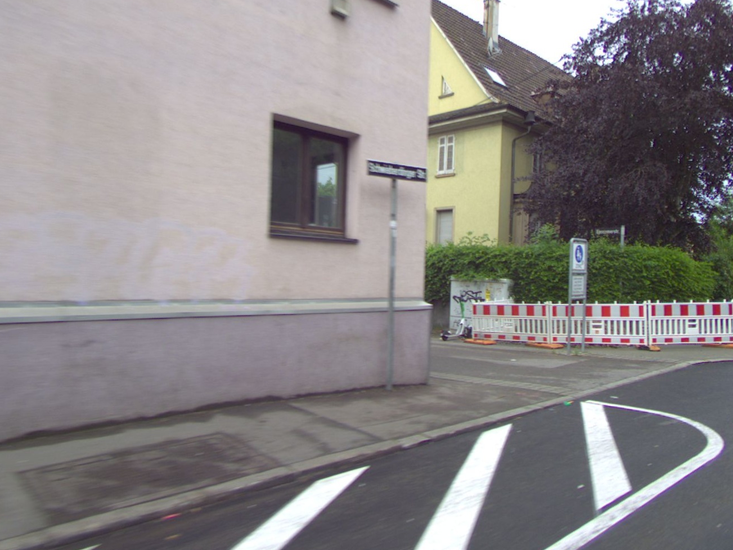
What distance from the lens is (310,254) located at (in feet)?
22.4

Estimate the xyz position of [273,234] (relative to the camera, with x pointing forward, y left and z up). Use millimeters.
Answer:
(6451, 1081, 456)

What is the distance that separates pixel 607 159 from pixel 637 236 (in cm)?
365

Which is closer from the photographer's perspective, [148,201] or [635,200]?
[148,201]

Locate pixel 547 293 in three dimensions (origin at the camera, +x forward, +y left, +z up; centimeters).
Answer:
(1613, -513, -49)

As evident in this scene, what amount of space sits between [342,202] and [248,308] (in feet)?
7.07

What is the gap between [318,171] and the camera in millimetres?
10017

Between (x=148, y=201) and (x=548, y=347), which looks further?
(x=548, y=347)

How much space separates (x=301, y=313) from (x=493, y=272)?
1131 cm

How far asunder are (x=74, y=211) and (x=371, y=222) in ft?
12.3

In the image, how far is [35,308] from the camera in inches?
184

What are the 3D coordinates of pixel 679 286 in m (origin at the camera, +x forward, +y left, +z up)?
(15.92, -8.68, -0.32)

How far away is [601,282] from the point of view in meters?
15.6

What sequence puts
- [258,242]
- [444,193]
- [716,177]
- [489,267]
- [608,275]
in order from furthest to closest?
[444,193] → [716,177] → [489,267] → [608,275] → [258,242]

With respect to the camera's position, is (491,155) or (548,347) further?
(491,155)

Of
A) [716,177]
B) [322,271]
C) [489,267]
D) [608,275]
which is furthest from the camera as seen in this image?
[716,177]

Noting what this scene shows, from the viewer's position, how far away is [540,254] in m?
16.2

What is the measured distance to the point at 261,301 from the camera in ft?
20.7

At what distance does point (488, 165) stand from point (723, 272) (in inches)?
349

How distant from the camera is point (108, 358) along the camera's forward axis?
5008 millimetres

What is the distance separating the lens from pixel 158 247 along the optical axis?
5496 millimetres

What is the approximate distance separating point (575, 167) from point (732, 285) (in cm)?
609

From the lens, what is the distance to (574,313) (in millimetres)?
13681
